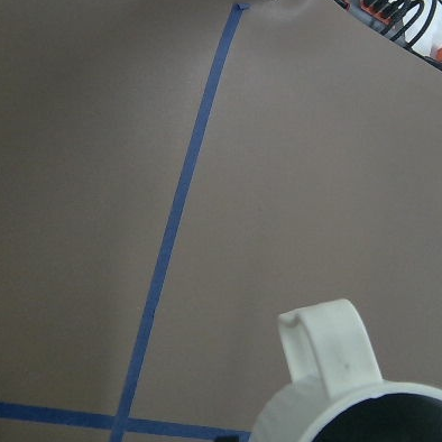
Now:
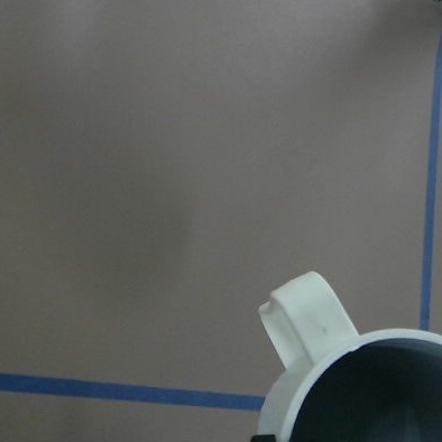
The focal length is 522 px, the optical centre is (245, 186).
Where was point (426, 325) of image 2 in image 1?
[153, 324]
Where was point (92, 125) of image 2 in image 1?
out of view
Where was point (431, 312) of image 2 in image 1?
[161, 310]
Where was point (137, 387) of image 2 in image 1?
out of view
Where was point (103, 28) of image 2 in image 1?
out of view
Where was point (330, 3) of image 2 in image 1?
out of view
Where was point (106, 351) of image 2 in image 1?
out of view
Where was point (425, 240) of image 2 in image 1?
[169, 232]
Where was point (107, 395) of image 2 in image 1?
out of view
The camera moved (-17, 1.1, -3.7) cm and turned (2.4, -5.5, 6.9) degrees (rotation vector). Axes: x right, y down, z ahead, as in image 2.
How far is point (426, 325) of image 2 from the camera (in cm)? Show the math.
Same point in image 1: (153, 324)
Lens distortion: small
With the camera's turn undone = (153, 324) rotated by (-2.4, 5.5, -6.9) degrees = (222, 353)
Disparity in x = 222 - 426 = -204 px
Pixels from centre = 222 - 245 = -23 px
Depth = (focal length * move right - pixels from centre * move ahead) / disparity = (522 * (-17) - (-23) * (-3.7)) / (-204) = (-8874 - 85.1) / (-204) = -8959.1 / (-204) = 43.9 cm
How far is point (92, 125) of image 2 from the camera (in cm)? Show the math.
Same point in image 1: out of view, so can't triangulate
Estimated depth ≈ 35.5 cm
